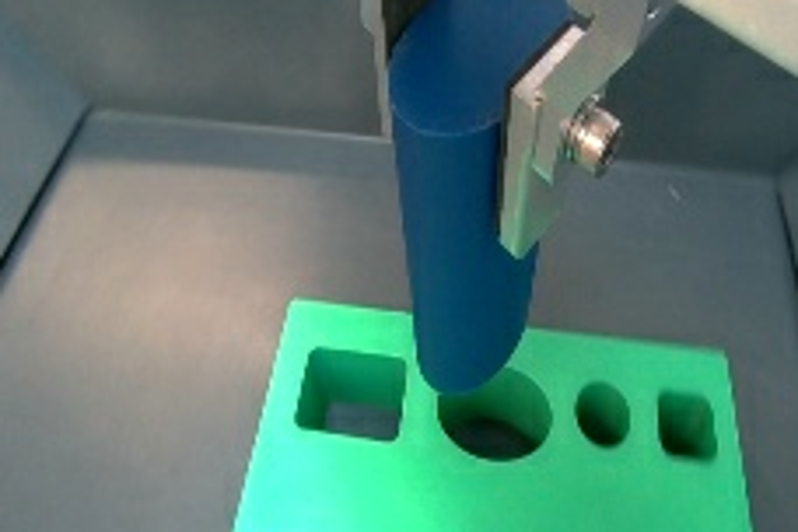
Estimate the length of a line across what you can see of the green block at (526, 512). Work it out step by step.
True size ~ 23.3 cm
Edges: (239, 512), (747, 512)
Size in the image = 747 - 239 = 508 px
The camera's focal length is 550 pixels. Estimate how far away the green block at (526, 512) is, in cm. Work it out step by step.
Distance = focal length * true size / size in the image = 550 * 23.3 / 508 = 25.2 cm
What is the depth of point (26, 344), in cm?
35.3
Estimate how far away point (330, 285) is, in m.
0.37
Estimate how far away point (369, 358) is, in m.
0.29
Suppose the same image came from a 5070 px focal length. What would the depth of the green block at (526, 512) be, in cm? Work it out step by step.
Distance = focal length * true size / size in the image = 5070 * 23.3 / 508 = 232.5 cm
